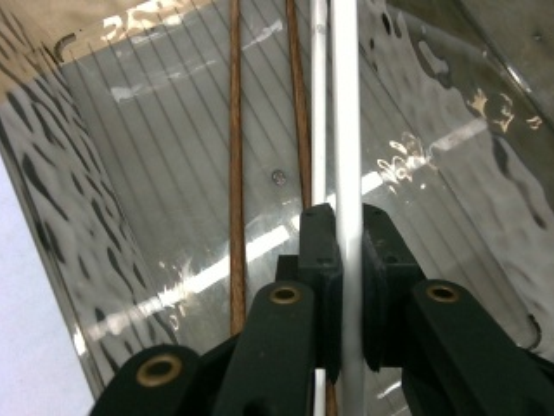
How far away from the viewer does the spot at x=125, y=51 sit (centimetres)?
21.0

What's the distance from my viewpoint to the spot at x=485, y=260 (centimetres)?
17.2

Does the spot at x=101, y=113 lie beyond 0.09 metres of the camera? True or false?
True

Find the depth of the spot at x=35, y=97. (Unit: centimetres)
15.7

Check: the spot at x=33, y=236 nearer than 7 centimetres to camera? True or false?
False

